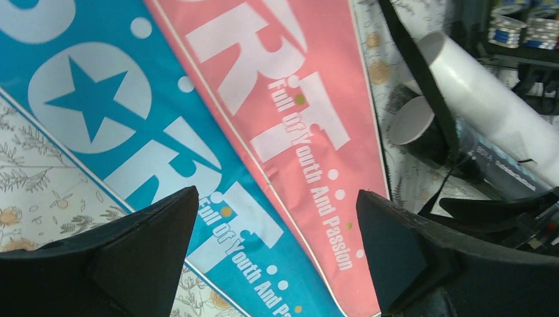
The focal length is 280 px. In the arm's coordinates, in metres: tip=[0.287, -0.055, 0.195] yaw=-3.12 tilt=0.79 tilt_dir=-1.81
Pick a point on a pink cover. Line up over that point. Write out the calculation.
Pink cover: at (268, 52)
Where the gripper would land: (240, 162)
Gap right in the image ≈ 0.026 m
Gap up in the image ≈ 0.109 m
Image right, in the arm's axes = (cos(yaw), sin(yaw)) = (cos(-3.12), sin(-3.12)) = (-1.000, -0.022)
Image up, in the arm's axes = (-sin(yaw), cos(yaw)) = (0.022, -1.000)
Move = gap right * image right + gap up * image up = 0.026 * (-1.000, -0.022) + 0.109 * (0.022, -1.000) = (-0.024, -0.110) m
New position = tip + move = (0.287, -0.055) + (-0.024, -0.110) = (0.263, -0.165) m
Length of the move = sqrt((-0.024)^2 + (-0.110)^2) = 0.113 m
Already lined up (within 0.02 m)? 0.113 >= 0.02, so no
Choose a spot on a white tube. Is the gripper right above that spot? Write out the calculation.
White tube: at (480, 99)
Where the gripper would land: (240, 162)
Gap right in the image ≈ 0.270 m
Gap up in the image ≈ 0.071 m
Image right, in the arm's axes = (cos(yaw), sin(yaw)) = (cos(-3.12), sin(-3.12)) = (-1.000, -0.022)
Image up, in the arm's axes = (-sin(yaw), cos(yaw)) = (0.022, -1.000)
Move = gap right * image right + gap up * image up = 0.270 * (-1.000, -0.022) + 0.071 * (0.022, -1.000) = (-0.268, -0.077) m
New position = tip + move = (0.287, -0.055) + (-0.268, -0.077) = (0.019, -0.132) m
Length of the move = sqrt((-0.268)^2 + (-0.077)^2) = 0.279 m
Lined up (within 0.02 m)? 0.279 >= 0.02, so no
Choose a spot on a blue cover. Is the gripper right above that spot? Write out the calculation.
Blue cover: at (91, 72)
Where the gripper would land: (240, 162)
Gap right in the image ≈ -0.135 m
Gap up in the image ≈ 0.086 m
Image right, in the arm's axes = (cos(yaw), sin(yaw)) = (cos(-3.12), sin(-3.12)) = (-1.000, -0.022)
Image up, in the arm's axes = (-sin(yaw), cos(yaw)) = (0.022, -1.000)
Move = gap right * image right + gap up * image up = -0.135 * (-1.000, -0.022) + 0.086 * (0.022, -1.000) = (0.137, -0.083) m
New position = tip + move = (0.287, -0.055) + (0.137, -0.083) = (0.424, -0.138) m
Length of the move = sqrt(0.137^2 + (-0.083)^2) = 0.160 m
Lined up (within 0.02 m)? 0.160 >= 0.02, so no
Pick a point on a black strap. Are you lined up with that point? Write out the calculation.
Black strap: at (408, 49)
Where the gripper would land: (240, 162)
Gap right in the image ≈ 0.181 m
Gap up in the image ≈ 0.123 m
Image right, in the arm's axes = (cos(yaw), sin(yaw)) = (cos(-3.12), sin(-3.12)) = (-1.000, -0.022)
Image up, in the arm's axes = (-sin(yaw), cos(yaw)) = (0.022, -1.000)
Move = gap right * image right + gap up * image up = 0.181 * (-1.000, -0.022) + 0.123 * (0.022, -1.000) = (-0.178, -0.127) m
New position = tip + move = (0.287, -0.055) + (-0.178, -0.127) = (0.109, -0.182) m
Length of the move = sqrt((-0.178)^2 + (-0.127)^2) = 0.219 m
Lined up (within 0.02 m)? 0.219 >= 0.02, so no
